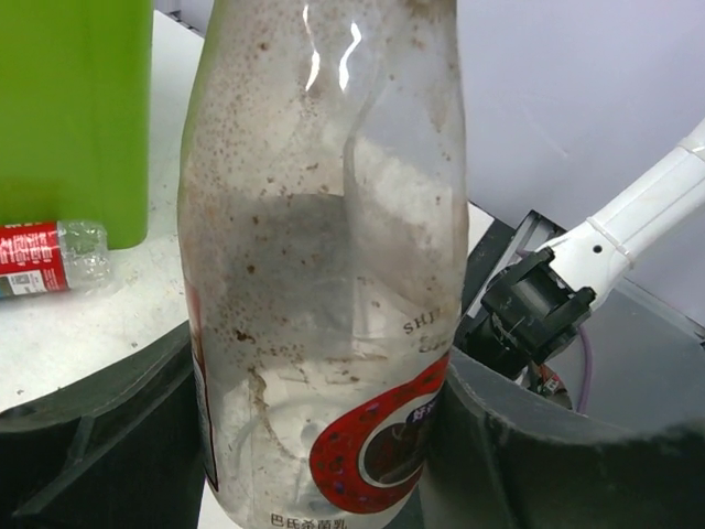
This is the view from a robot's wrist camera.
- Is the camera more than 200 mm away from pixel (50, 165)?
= yes
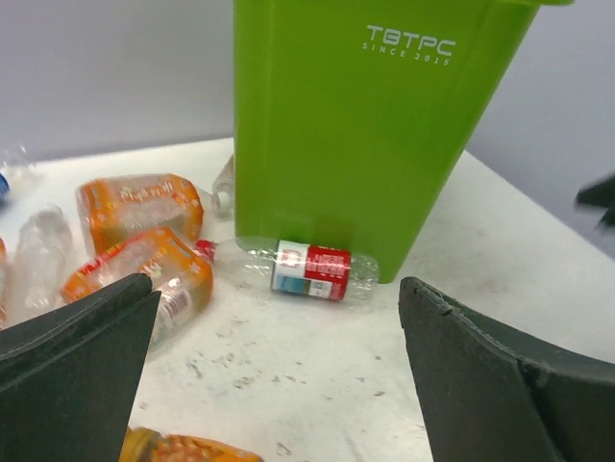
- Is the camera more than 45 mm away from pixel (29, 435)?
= yes
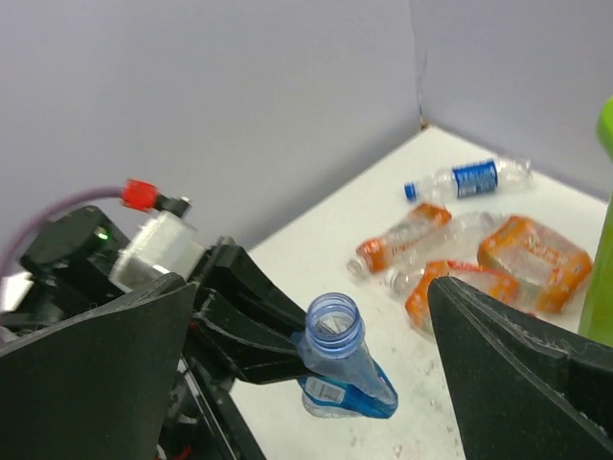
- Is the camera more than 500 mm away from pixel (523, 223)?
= yes
